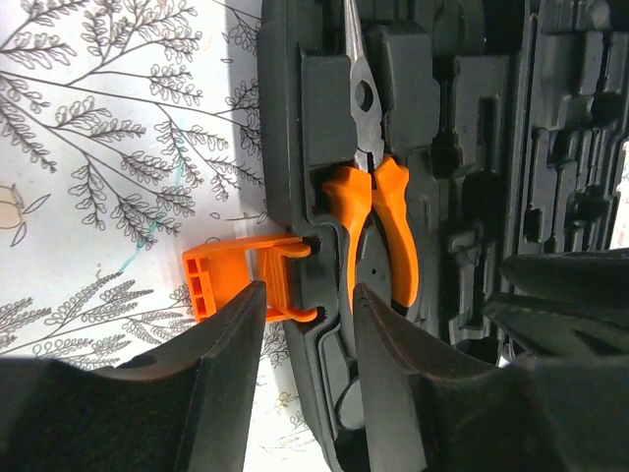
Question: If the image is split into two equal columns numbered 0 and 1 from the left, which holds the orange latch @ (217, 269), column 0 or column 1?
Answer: column 0

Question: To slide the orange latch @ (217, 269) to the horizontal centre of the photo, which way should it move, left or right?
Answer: right

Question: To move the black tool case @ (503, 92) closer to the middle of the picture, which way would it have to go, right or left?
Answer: left

